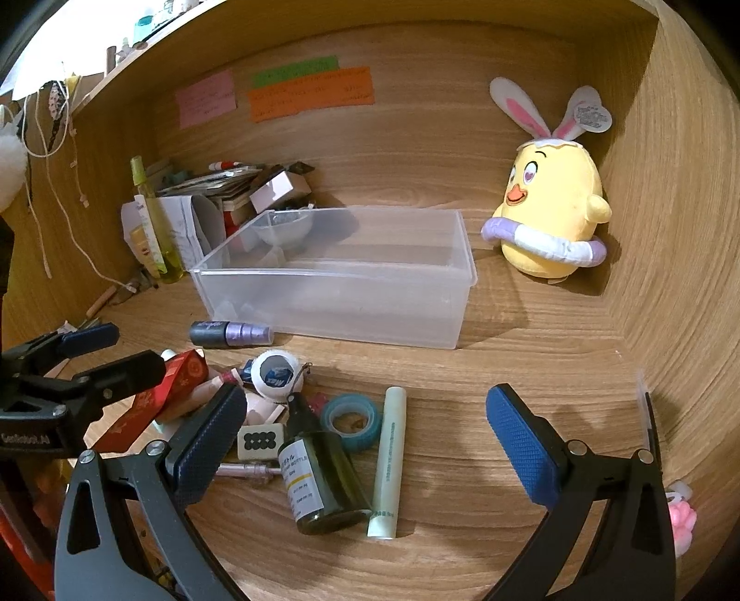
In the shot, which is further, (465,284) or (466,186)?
(466,186)

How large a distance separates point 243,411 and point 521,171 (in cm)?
34.8

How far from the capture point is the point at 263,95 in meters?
0.35

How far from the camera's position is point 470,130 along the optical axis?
332mm

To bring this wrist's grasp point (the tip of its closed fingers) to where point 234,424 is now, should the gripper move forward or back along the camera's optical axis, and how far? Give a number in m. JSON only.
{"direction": "back", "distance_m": 0.035}

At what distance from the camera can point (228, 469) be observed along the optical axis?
153 mm

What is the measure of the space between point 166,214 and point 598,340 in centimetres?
58.8

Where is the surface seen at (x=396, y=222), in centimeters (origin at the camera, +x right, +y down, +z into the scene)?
(3.8, -10.4, 33.6)

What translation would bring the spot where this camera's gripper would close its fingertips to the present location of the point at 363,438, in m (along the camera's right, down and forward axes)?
(-0.002, 0.046, 0.039)

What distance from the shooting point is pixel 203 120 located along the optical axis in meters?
0.39

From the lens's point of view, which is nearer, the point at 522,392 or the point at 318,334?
the point at 522,392

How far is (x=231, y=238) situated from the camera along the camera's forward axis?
0.969 feet

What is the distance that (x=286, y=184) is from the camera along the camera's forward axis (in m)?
0.38

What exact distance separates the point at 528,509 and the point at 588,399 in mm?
111

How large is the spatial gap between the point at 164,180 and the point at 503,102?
1.948 ft

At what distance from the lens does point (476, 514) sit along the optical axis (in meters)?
0.13

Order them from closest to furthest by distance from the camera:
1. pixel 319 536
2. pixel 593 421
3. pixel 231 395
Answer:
pixel 231 395 → pixel 319 536 → pixel 593 421

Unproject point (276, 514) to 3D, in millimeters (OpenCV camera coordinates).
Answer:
(-54, 128, 137)

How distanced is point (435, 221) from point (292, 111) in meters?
0.29

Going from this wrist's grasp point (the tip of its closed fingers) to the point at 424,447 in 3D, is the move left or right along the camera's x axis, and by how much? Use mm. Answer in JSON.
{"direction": "right", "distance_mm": 39}

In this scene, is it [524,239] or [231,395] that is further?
[524,239]

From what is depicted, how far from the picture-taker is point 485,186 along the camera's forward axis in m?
0.38

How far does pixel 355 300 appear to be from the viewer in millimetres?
227

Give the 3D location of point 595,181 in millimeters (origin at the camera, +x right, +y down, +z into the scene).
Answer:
(243, -133, 206)

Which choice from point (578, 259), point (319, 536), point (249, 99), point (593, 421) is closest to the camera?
point (319, 536)

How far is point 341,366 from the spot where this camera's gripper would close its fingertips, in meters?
0.11

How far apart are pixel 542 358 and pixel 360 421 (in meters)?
0.17
